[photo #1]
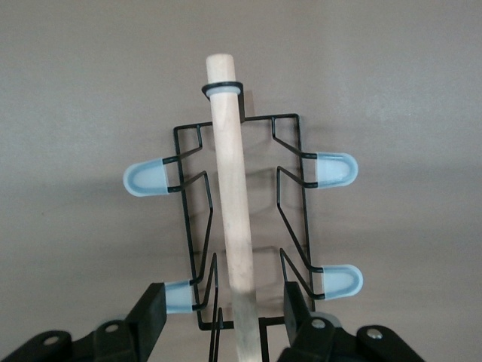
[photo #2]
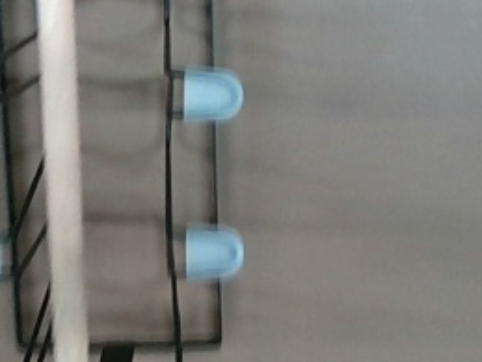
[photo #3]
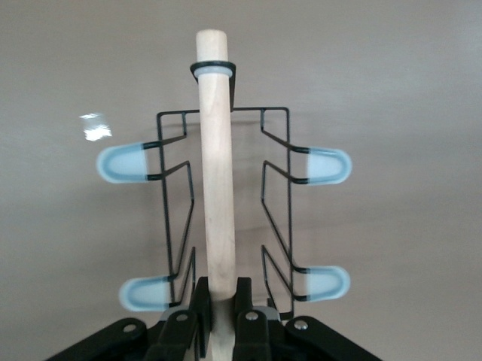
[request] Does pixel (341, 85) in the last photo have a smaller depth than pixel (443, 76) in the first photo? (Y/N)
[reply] N.
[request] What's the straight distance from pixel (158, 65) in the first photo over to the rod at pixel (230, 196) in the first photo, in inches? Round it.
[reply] About 9 in.
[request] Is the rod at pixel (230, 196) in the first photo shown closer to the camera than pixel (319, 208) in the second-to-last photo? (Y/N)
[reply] Y.
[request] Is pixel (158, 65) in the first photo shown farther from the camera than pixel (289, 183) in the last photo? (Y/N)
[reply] N.
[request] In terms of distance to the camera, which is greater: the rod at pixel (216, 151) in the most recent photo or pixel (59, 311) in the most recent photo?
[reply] Pixel (59, 311) in the most recent photo.
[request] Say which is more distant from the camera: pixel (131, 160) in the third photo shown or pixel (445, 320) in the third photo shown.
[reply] Pixel (445, 320) in the third photo shown.
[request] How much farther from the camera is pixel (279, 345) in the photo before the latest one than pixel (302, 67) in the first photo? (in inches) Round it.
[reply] 7 in.
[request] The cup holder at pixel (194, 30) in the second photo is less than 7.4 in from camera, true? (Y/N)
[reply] N.
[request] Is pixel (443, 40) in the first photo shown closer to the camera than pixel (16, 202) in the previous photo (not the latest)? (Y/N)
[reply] Y.
